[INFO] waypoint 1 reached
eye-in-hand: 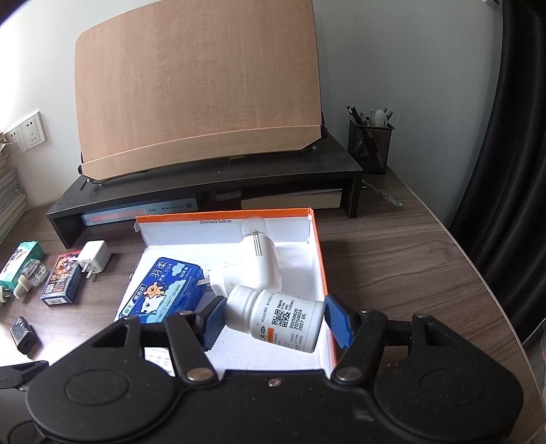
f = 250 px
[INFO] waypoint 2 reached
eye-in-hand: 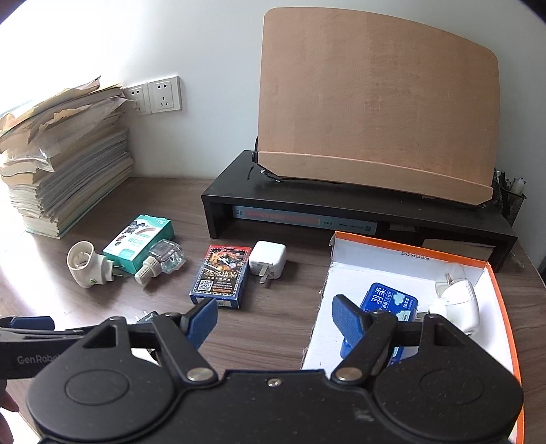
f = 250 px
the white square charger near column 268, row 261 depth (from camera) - 0.309 m
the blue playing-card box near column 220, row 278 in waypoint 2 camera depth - 0.297 m
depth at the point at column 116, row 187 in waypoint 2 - 0.562 m
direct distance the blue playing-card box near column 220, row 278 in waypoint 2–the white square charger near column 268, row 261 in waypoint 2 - 0.062 m
